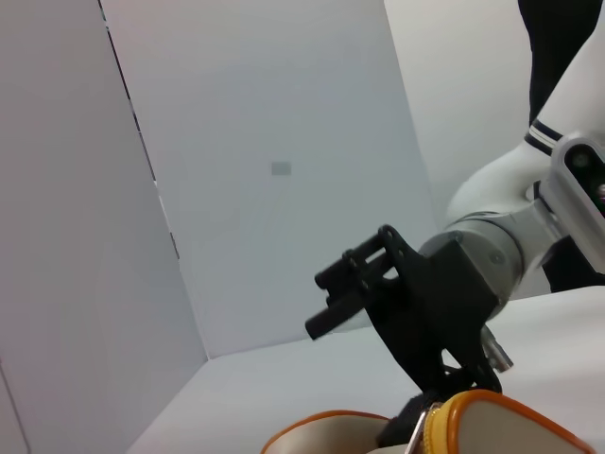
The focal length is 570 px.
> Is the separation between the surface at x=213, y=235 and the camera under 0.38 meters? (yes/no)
no
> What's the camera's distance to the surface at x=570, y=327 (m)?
0.685 meters
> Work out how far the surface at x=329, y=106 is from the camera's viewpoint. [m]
0.859 meters
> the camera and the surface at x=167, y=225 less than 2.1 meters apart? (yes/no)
yes
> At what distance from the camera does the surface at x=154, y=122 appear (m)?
0.917 meters
